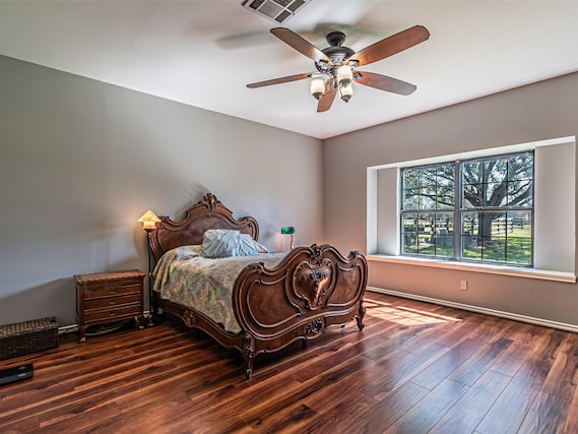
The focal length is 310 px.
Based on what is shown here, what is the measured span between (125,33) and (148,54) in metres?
0.33

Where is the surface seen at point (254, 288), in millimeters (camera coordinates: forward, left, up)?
(2482, 274, -574)

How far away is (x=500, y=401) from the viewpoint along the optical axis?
2045 millimetres

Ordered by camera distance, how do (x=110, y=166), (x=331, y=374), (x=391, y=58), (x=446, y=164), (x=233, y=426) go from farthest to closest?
(x=446, y=164), (x=110, y=166), (x=391, y=58), (x=331, y=374), (x=233, y=426)

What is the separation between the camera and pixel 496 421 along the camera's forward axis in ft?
6.08

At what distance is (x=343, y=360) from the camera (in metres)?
2.68

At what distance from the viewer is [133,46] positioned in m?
2.79

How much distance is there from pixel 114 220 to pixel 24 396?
75.0 inches

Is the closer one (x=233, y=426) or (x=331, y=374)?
(x=233, y=426)

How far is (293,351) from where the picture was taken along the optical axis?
2901 millimetres

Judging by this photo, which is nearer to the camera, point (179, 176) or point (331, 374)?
point (331, 374)

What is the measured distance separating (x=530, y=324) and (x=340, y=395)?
277 centimetres

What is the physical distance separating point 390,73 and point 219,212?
2.83m

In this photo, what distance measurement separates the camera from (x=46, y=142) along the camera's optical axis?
3279 millimetres

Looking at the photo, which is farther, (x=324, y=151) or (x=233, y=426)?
(x=324, y=151)

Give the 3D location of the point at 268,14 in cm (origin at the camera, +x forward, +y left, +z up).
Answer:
(227, 15, 149)

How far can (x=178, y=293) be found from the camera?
11.0ft

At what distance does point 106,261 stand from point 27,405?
1713mm

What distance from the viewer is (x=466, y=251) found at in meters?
4.36

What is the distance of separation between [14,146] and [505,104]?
541cm

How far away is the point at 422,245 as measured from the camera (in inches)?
193

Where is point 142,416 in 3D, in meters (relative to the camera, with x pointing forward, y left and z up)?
(1.99, 0.93, -1.27)

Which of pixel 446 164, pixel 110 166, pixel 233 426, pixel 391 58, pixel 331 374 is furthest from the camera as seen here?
pixel 446 164
